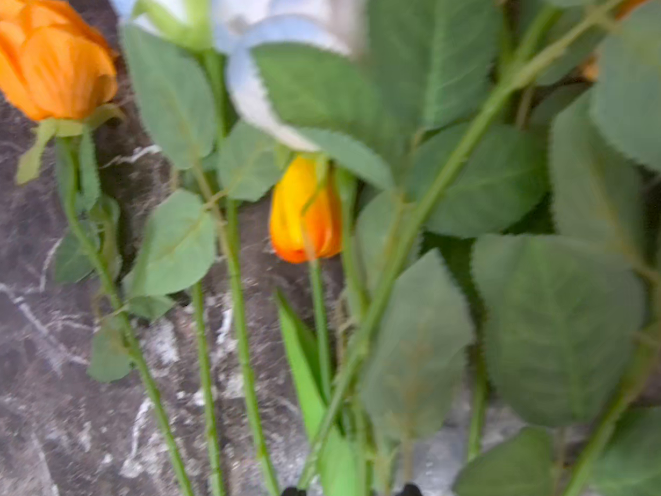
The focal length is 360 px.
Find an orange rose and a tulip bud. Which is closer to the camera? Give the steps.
Orange rose: pixel (39, 57), depth ≈ 19.3 cm
Tulip bud: pixel (306, 213), depth ≈ 14.4 cm
Compare the depths: 14.4 < 19.3
Closer to the camera: tulip bud
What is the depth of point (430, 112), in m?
0.115
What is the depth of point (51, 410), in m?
0.260
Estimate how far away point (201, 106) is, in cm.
16.1
